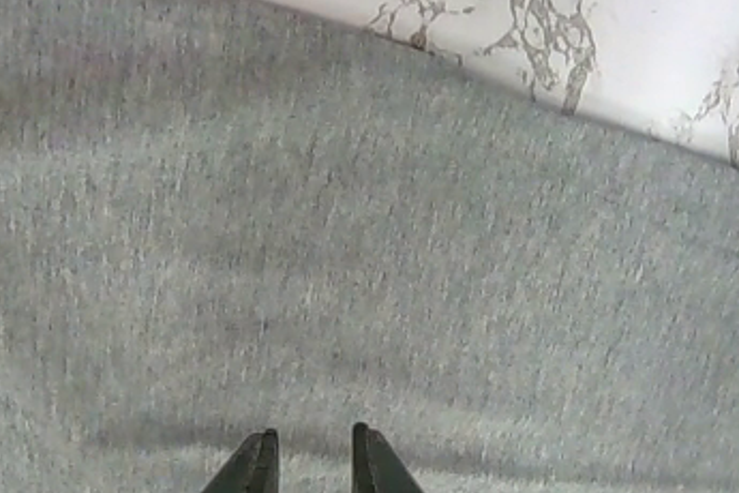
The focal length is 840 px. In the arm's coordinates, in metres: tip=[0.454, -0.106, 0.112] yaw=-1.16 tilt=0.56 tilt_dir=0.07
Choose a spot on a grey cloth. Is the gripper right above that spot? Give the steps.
Grey cloth: at (1, 221)
Going straight down, the gripper lands at: (245, 290)
Error right in the image ≈ -0.063 m
Error up in the image ≈ 0.023 m
Image right, in the arm's axes = (cos(yaw), sin(yaw)) = (cos(-1.16), sin(-1.16)) = (0.399, -0.917)
Image up, in the arm's axes = (-sin(yaw), cos(yaw)) = (0.917, 0.399)
Move = error right · image right + error up · image up = -0.063 · (0.399, -0.917) + 0.023 · (0.917, 0.399) = (-0.004, 0.067) m
Goal = tip + move = (0.454, -0.106) + (-0.004, 0.067) = (0.450, -0.039) m
Distance to move = √((-0.004)² + 0.067²) = 0.067 m
Lined up (within 0.02 m)? 0.067 ≥ 0.02, so no
